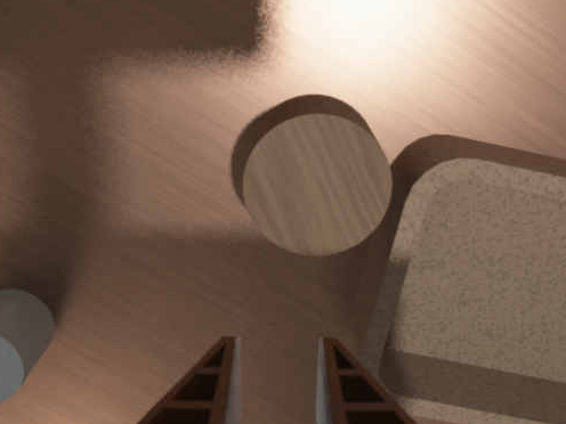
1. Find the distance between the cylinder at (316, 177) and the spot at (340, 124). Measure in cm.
Approximately 1.5 centimetres
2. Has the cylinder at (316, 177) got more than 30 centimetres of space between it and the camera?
No
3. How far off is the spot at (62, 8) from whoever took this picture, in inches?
Approximately 6.7 inches
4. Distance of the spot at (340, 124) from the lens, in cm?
Approximately 15.1 centimetres
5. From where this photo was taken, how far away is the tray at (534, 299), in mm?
Approximately 198 millimetres
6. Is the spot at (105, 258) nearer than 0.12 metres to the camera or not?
No
